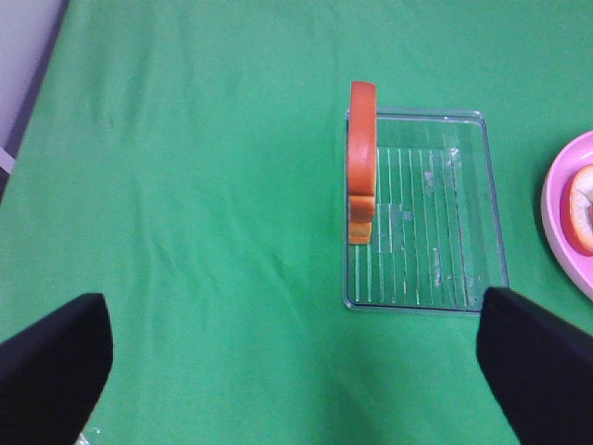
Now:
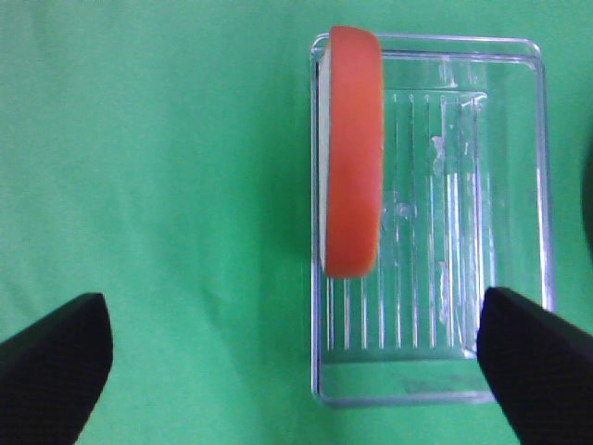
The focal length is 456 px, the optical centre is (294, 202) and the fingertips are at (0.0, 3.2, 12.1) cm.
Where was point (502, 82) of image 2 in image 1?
[464, 138]
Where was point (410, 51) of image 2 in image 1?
[405, 114]
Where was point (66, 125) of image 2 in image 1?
[199, 159]
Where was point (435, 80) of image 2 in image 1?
[424, 138]
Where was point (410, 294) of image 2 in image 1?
[414, 267]
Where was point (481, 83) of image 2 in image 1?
[452, 141]
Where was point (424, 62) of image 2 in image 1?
[414, 122]
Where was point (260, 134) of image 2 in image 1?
[313, 170]
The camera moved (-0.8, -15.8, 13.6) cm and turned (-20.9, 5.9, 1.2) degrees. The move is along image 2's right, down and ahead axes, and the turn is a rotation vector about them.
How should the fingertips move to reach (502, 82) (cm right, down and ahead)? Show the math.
Match in image 1: (464, 138)
Lens distortion: small
Corrected for the turn = (464, 138) rotated by (20.9, -5.9, -1.2) degrees = (427, -48)
Disparity in y = -48 - 82 = -130 px
Pixels from centre = -48 - 202 = -250 px
Depth = (focal length · move down - pixels from centre · move ahead) / disparity = (456 · (-15.8) - (-250) · 13.6) / (-130) = (-7204.8 - (-3400)) / (-130) = -3804.8 / (-130) = 29.3 cm
Right of the camera ≈ 13.2 cm
Down from the camera ≈ -7.5 cm
From the fingertips = (right, down, depth) - fingertips = (13.2, -7.5, 29.3) - (0.0, 3.2, 12.1) = (13.2, -10.7, 17.2) cm
Would closing now pinch that exact spot? no
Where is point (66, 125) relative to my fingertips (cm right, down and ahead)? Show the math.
Match in image 1: (199, 159)
Lens distortion: small
Corrected for the turn = (199, 159) rotated by (20.9, -5.9, -1.2) degrees = (132, -25)
Disparity in y = -25 - 125 = -150 px
Pixels from centre = -25 - 202 = -227 px
Depth = (focal length · move down - pixels from centre · move ahead) / disparity = (456 · (-15.8) - (-227) · 13.6) / (-150) = (-7204.8 - (-3087.2)) / (-150) = -4117.6 / (-150) = 27.5 cm
Right of the camera ≈ -13.6 cm
Down from the camera ≈ -4.5 cm
From the fingertips = (right, down, depth) - fingertips = (-13.6, -4.5, 27.5) - (0.0, 3.2, 12.1) = (-13.6, -7.7, 15.4) cm
Would closing now pinch that exact spot? no
